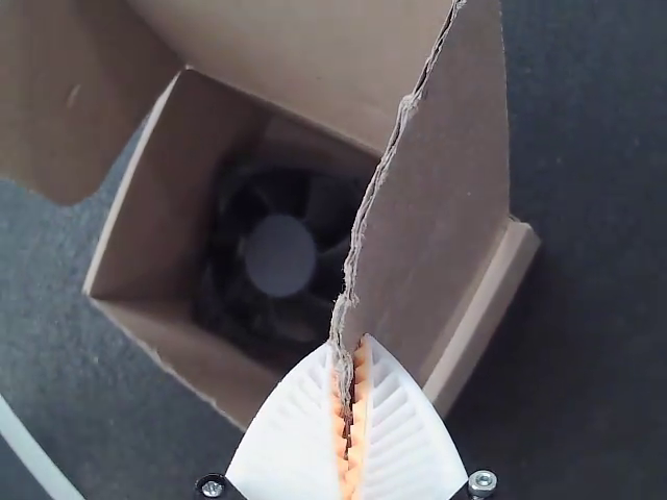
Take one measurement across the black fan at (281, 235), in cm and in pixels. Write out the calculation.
Actual size ≈ 9.9 cm
Opposite edges: (257, 352), (295, 169)
Apparent size = sqrt((295 - 257)^2 + (352 - 169)^2) = 187 px
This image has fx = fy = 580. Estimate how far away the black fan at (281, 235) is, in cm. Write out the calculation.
Distance from the camera = focal length * actual size / apparent size = 580 * 9.9 / 187 = 30.7 cm
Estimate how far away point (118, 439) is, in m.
0.365
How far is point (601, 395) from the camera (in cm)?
25.2
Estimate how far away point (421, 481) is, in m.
0.100
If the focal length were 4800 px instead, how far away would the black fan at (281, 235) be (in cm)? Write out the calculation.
Distance from the camera = focal length * actual size / apparent size = 4800 * 9.9 / 187 = 254.1 cm
